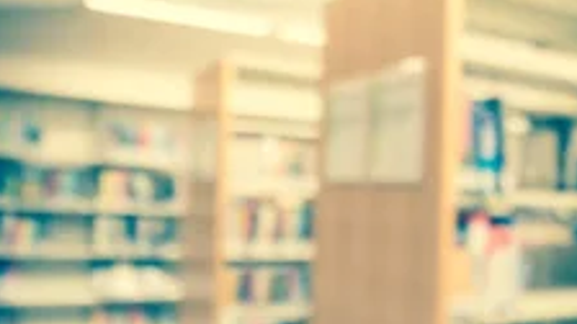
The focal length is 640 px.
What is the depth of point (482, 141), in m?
1.729
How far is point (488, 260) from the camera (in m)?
1.739
